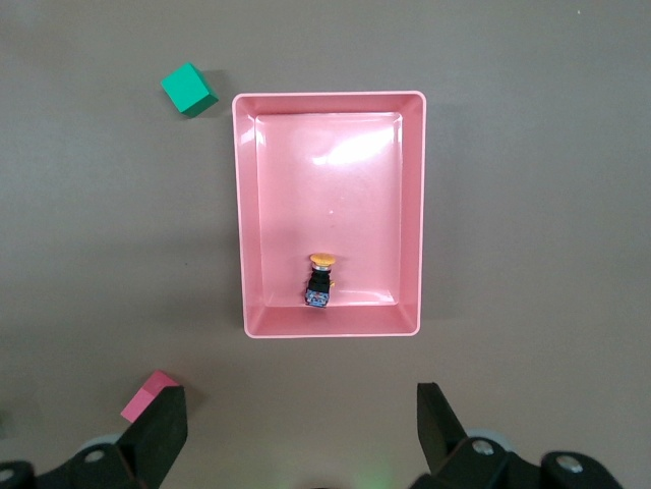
Horizontally in the image, is the green cube seen at x=186, y=86 on the left or the right of the pink tray seen at x=331, y=163?
=> left
Considering only the image's vertical axis, to reach the green cube seen at x=186, y=86, which way does the pink tray seen at x=331, y=163 need to move?
=> up
With the gripper fingers opening to 1.3 inches, is the green cube seen at x=186, y=86 too wide to fit between them? Answer yes or no.
=> yes
